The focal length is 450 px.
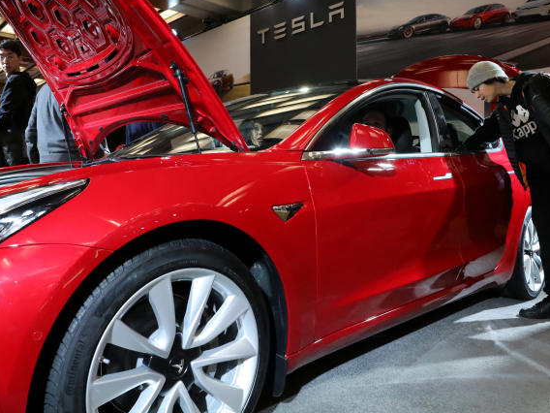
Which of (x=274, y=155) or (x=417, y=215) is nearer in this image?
(x=274, y=155)

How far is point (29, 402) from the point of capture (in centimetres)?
93

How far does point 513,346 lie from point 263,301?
4.73 ft

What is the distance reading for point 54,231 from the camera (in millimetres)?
910

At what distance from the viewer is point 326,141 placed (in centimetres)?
160

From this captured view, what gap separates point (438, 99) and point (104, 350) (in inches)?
75.9

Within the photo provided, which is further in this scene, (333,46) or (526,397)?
(333,46)

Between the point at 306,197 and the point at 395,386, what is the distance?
833mm

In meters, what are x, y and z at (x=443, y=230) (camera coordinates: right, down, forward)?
(0.66, 0.09, 1.94)

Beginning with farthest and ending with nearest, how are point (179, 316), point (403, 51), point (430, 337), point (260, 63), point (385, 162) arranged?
point (260, 63) > point (403, 51) > point (430, 337) > point (385, 162) > point (179, 316)

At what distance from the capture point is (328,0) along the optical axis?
7.01 m

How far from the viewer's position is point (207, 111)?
1.50 m

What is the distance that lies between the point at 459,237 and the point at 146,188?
1461mm

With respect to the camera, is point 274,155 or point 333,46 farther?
point 333,46

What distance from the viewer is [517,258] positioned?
2645 millimetres

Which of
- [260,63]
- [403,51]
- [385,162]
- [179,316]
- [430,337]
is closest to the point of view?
[179,316]

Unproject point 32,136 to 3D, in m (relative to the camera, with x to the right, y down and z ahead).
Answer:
(-1.65, -0.48, 2.88)

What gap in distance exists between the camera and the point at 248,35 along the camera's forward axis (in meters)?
8.24

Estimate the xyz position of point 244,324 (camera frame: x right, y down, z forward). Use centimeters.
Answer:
(-9, 32, 127)

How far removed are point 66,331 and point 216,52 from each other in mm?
8771

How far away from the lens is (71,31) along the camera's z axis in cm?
172

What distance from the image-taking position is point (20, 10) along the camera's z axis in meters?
1.76

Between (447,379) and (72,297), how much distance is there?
1465mm
